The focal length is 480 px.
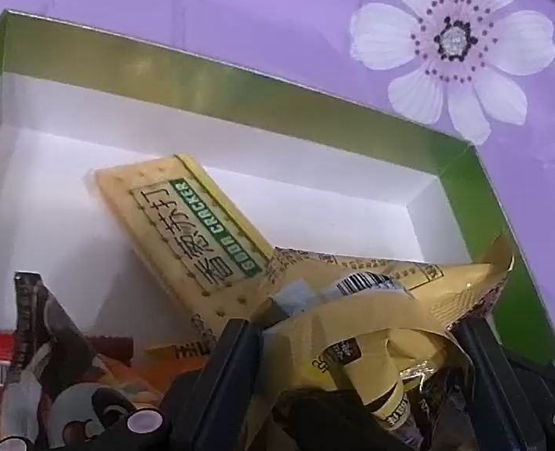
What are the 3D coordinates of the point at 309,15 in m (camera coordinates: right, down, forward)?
(0.025, -0.194, 0.416)

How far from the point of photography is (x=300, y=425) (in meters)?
0.10

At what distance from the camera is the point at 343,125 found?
9.72 inches

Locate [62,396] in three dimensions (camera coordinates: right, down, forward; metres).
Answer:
(-0.052, 0.040, 0.101)

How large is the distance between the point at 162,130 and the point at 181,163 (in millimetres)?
21

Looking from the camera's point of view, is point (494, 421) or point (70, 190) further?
point (70, 190)

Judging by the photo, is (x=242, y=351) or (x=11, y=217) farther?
(x=11, y=217)

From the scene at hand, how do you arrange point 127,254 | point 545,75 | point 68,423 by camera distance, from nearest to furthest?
point 68,423, point 127,254, point 545,75

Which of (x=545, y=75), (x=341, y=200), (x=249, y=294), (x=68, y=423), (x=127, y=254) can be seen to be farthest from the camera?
(x=545, y=75)

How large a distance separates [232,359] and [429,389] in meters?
0.05

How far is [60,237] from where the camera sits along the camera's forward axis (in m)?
0.20

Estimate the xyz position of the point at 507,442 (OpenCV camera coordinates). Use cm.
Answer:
(3.8, 3.8, 7.0)

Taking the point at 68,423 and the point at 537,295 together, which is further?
the point at 537,295

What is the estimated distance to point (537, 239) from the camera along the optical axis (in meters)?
0.37

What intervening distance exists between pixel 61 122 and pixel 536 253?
0.36 meters

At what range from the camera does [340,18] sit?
0.42m

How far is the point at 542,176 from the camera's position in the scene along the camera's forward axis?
0.44 metres

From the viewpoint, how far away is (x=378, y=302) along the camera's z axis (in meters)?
0.11

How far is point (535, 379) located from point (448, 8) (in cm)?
44.7

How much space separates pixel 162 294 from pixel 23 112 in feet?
0.37

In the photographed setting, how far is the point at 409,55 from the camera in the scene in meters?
0.44

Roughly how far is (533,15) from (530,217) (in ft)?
0.78

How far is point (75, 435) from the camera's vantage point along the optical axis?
0.324 ft
